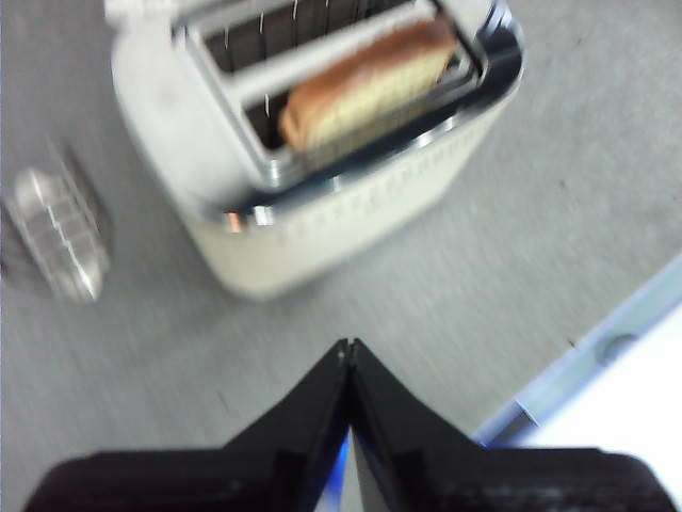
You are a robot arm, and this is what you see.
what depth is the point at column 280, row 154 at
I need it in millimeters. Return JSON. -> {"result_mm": 275}
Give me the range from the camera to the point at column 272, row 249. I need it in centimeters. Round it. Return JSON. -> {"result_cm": 31}
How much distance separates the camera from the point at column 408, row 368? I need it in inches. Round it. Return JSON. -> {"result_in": 17}
